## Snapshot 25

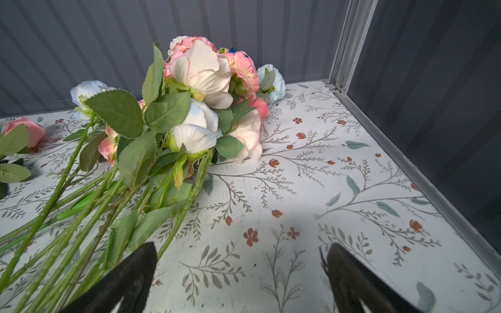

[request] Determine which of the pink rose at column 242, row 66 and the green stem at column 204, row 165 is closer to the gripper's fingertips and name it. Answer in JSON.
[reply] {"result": "green stem"}
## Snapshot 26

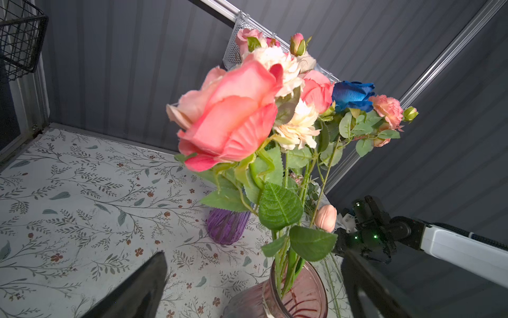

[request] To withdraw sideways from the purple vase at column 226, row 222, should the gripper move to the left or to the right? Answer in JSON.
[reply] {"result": "right"}
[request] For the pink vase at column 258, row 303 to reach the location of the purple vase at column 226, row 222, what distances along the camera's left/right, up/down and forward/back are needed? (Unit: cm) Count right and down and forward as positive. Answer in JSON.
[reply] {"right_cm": -7.6, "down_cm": -6.8, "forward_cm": 16.0}
